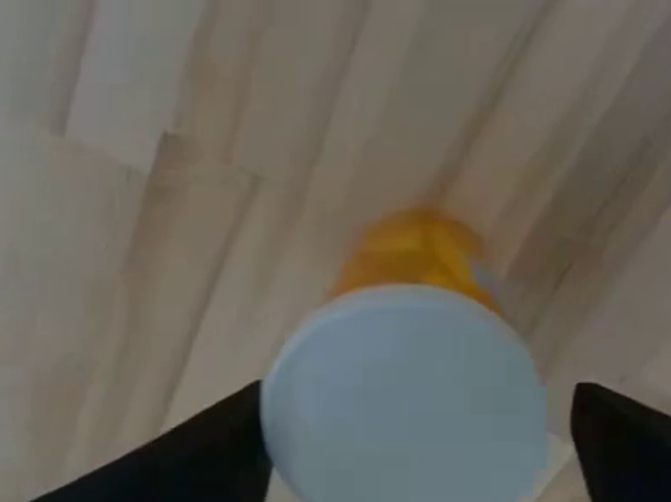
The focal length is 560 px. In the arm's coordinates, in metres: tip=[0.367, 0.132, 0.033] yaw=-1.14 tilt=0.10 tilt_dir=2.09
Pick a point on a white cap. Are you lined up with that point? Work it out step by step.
White cap: at (406, 390)
Spot straight below the gripper: (436, 413)
Offset right in the picture ~ -0.004 m
Offset up in the picture ~ 0.017 m
Picture right, in the arm's axes = (cos(yaw), sin(yaw)) = (cos(-1.14), sin(-1.14)) = (0.418, -0.909)
Picture up, in the arm's axes = (-sin(yaw), cos(yaw)) = (0.909, 0.418)
Move = offset right * picture right + offset up * picture up = -0.004 * (0.418, -0.909) + 0.017 * (0.909, 0.418) = (0.014, 0.011) m
New position = tip + move = (0.367, 0.132) + (0.014, 0.011) = (0.381, 0.143) m
Distance to move = sqrt(0.014**2 + 0.011**2) = 0.018 m
Lined up (within 0.02 m)? 0.018 < 0.02, so yes
